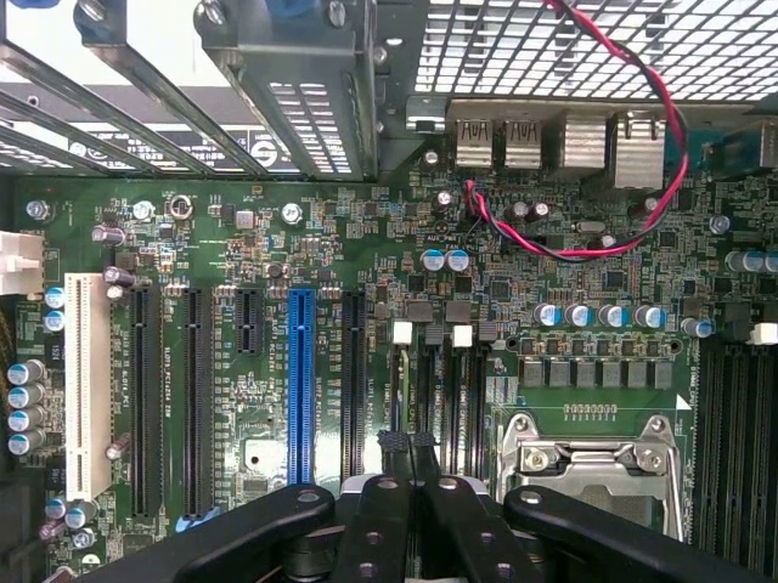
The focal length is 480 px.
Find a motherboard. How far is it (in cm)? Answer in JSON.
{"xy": [241, 330], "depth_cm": 18.1}
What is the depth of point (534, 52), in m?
0.121
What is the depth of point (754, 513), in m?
0.192
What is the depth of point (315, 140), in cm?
13.4
